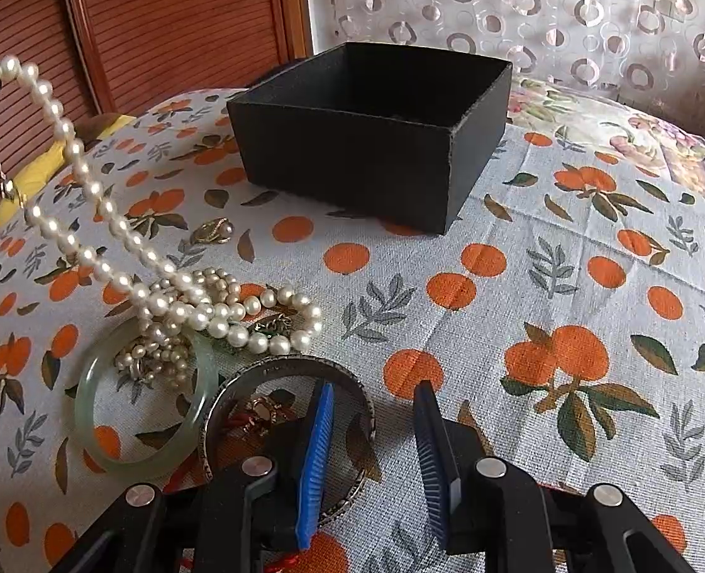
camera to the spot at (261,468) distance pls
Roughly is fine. 8 centimeters.
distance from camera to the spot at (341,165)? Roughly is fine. 18 centimeters.
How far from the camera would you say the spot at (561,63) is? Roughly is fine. 149 centimeters.
